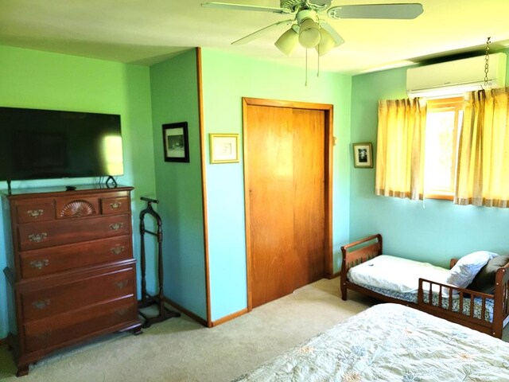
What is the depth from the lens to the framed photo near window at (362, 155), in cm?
432.4
